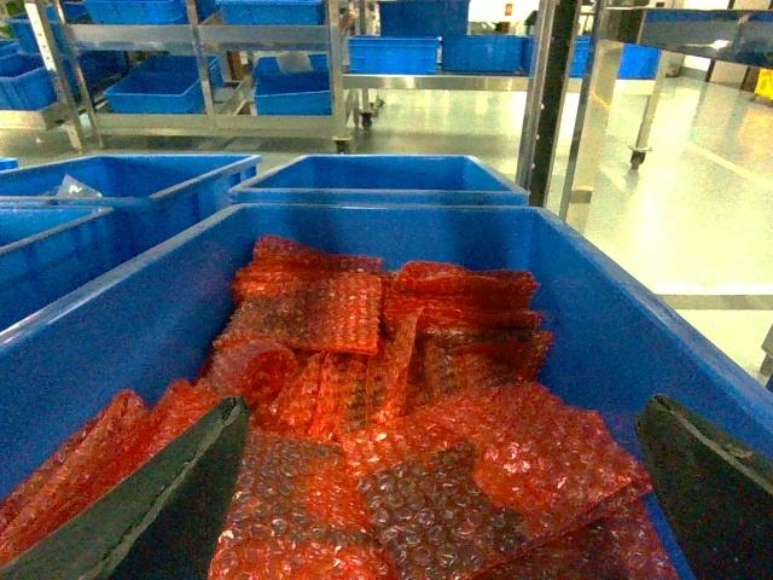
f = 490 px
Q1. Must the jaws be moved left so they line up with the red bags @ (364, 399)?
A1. Yes

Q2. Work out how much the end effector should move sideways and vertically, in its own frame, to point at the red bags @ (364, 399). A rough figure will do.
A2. 0.03 metres to the left; 0.16 metres down

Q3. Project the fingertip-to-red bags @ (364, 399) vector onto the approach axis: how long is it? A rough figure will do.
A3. Around 0.18 metres

